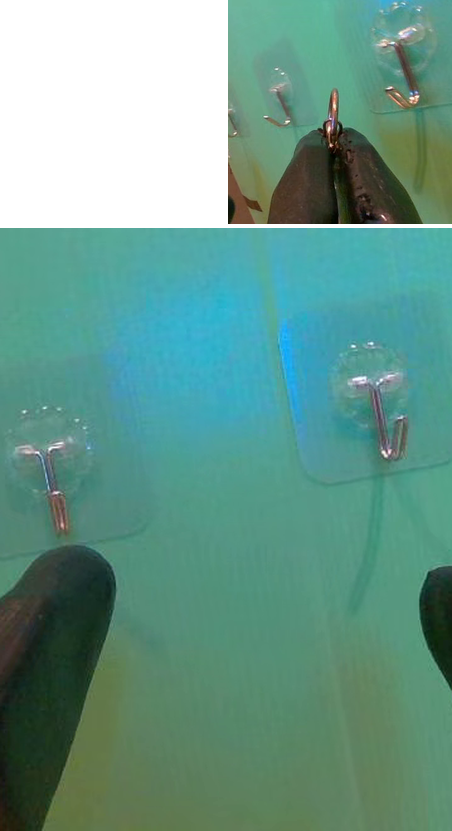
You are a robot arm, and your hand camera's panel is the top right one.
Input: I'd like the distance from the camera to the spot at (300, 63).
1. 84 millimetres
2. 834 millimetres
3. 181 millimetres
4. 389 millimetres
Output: 3.
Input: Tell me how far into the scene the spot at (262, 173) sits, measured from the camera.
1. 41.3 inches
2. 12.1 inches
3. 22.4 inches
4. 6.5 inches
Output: 2.
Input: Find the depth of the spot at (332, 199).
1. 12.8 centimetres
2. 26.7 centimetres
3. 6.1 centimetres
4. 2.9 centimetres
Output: 3.
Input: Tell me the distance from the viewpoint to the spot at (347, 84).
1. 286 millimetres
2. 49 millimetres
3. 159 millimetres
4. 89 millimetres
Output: 3.
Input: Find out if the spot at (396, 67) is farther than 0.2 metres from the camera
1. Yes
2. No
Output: 2.
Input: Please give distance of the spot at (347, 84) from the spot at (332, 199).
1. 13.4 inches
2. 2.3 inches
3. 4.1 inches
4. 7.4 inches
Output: 3.
